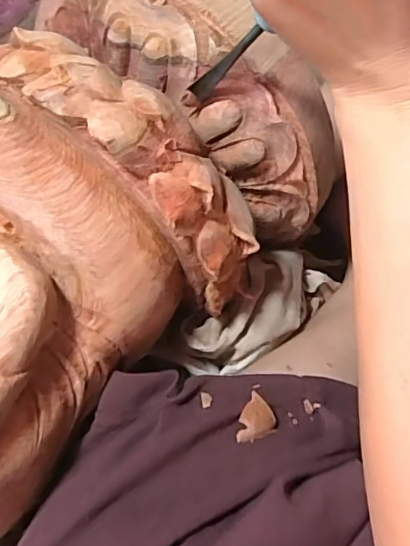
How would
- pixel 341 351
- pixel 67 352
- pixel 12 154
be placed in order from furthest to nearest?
1. pixel 341 351
2. pixel 67 352
3. pixel 12 154

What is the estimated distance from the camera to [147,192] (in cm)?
24.7

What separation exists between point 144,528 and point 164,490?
2.0cm

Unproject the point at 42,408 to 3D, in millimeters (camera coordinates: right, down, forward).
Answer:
(-79, 63, 248)

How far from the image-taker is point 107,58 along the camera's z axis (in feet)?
0.92

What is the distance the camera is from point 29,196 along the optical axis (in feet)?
0.78

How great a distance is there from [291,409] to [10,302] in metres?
0.15

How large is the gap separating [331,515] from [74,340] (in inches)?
5.44

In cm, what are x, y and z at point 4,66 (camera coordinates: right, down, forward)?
(-10.9, -11.2, 24.5)

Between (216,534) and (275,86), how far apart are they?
0.21 metres

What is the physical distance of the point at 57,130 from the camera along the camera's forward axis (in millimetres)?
246

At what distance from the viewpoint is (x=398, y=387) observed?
188 millimetres

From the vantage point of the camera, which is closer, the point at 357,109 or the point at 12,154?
the point at 357,109

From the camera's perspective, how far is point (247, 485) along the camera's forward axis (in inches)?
9.24

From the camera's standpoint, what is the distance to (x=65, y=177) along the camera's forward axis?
242 millimetres

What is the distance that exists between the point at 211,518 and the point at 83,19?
275 millimetres

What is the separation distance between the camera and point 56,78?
230 mm

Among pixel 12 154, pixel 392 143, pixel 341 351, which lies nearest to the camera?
pixel 392 143

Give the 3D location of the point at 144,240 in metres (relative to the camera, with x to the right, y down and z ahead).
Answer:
(-0.033, -0.019, 0.261)

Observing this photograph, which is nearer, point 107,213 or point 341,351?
point 107,213

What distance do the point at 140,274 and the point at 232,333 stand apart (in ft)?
0.31

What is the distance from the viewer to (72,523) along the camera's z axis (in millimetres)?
224
